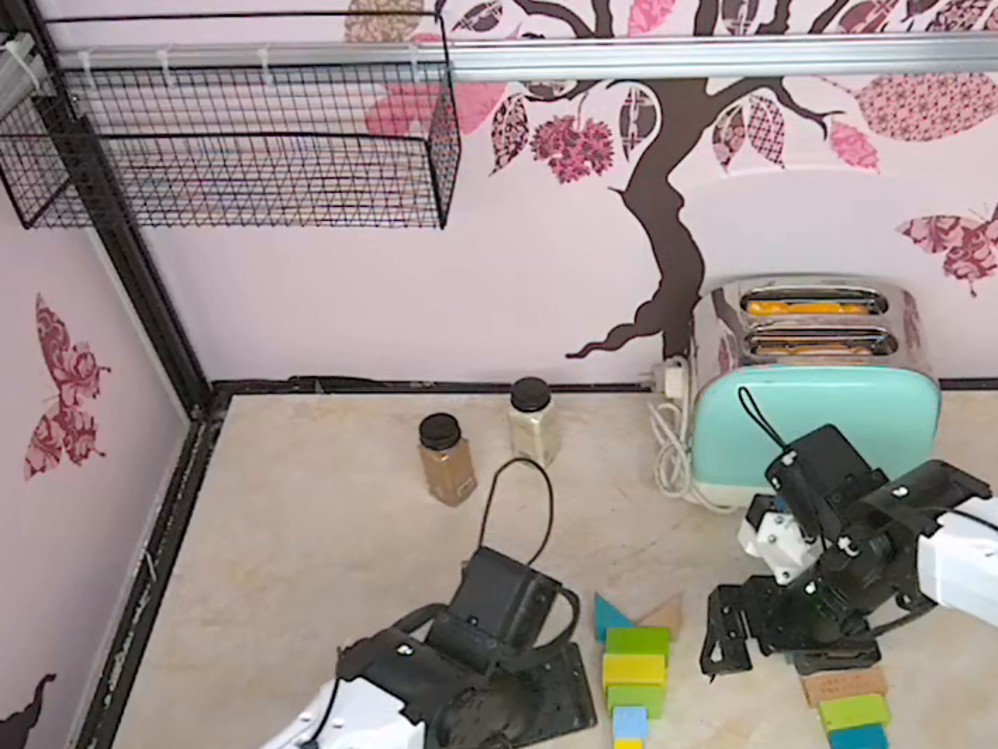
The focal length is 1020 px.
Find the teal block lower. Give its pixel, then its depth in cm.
(846, 741), 94.3 cm
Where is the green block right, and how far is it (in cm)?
(835, 711), 96.0 cm
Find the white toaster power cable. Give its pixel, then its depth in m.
(674, 461), 1.081 m
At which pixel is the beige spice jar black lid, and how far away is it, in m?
(534, 411), 1.096 m
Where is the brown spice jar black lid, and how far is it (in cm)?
(452, 482), 109.6 cm
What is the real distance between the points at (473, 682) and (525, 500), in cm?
54.2
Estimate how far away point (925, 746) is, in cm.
94.8
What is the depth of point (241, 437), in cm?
121.3
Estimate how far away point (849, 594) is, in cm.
73.0
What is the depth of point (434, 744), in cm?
59.0
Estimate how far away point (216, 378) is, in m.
1.283
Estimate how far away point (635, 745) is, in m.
0.915
